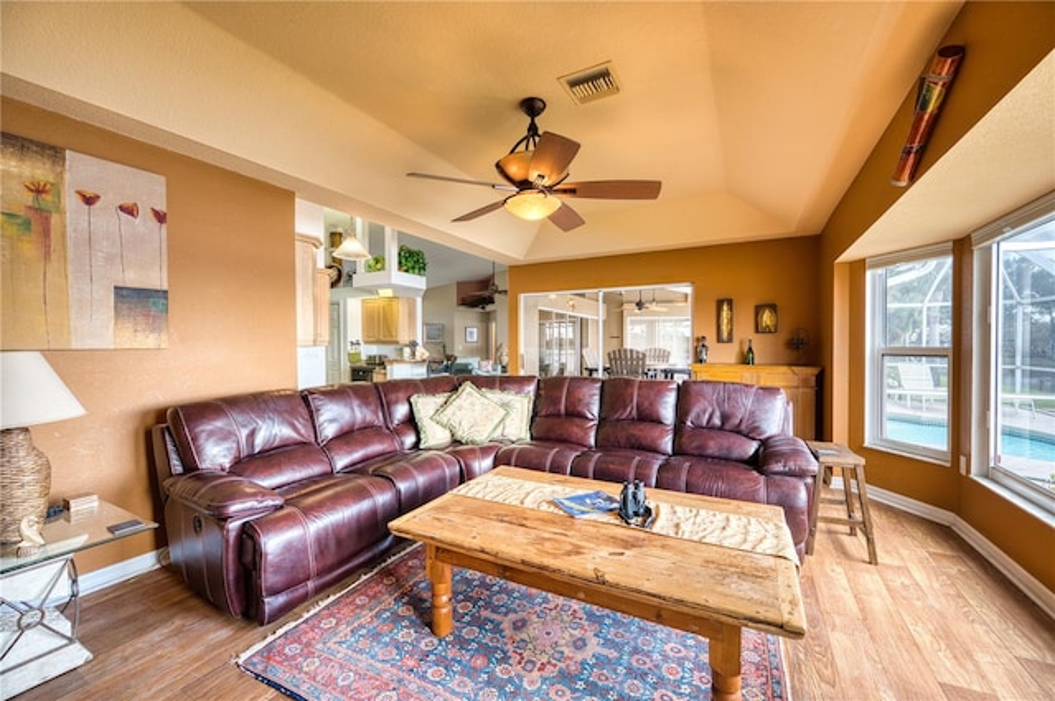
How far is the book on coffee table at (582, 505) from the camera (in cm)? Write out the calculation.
Endpoints: (557, 508), (618, 499)
True span ≈ 29.4 cm
Apparent span = √((618 − 557)² + (508 − 499)²) = 62 px
Focal length ≈ 420 px
Depth = focal length × true span ÷ apparent span = 420 × 29.4 ÷ 62 = 199.2 cm
